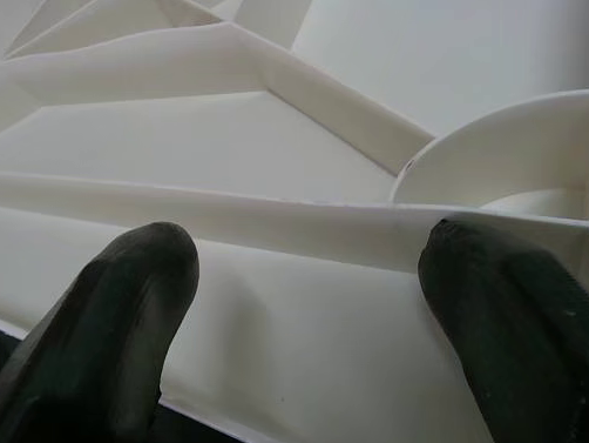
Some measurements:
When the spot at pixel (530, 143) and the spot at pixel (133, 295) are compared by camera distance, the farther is the spot at pixel (530, 143).
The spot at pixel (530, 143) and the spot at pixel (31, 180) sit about 17.8 centimeters from each other.
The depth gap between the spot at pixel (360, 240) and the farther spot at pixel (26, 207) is 7.8 centimeters.
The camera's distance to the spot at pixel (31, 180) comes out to 18.7 centimeters.
